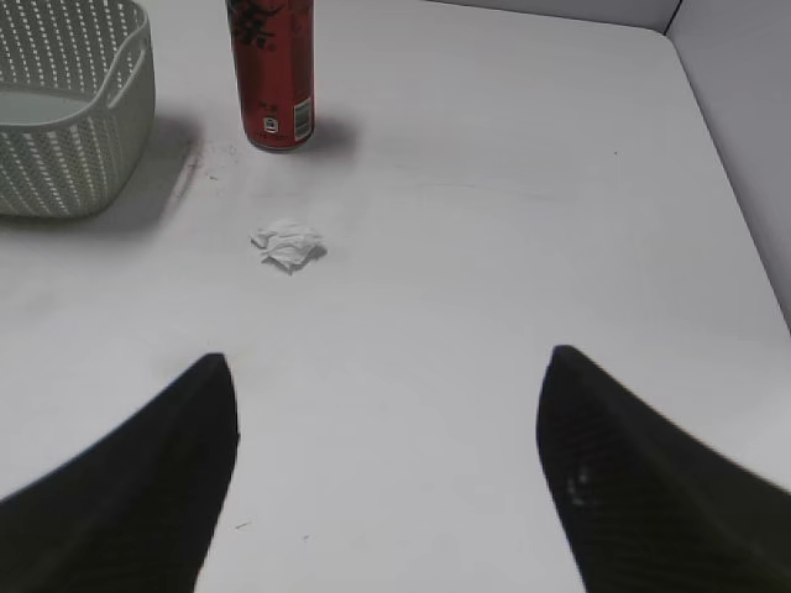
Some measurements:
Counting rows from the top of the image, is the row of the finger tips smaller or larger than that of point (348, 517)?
Smaller.

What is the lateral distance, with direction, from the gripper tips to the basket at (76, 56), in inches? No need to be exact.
left 9

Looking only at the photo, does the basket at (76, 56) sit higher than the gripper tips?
Yes.

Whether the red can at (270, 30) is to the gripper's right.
No.

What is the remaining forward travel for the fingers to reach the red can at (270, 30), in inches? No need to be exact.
13

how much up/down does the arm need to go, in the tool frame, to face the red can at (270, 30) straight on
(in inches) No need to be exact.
up 2

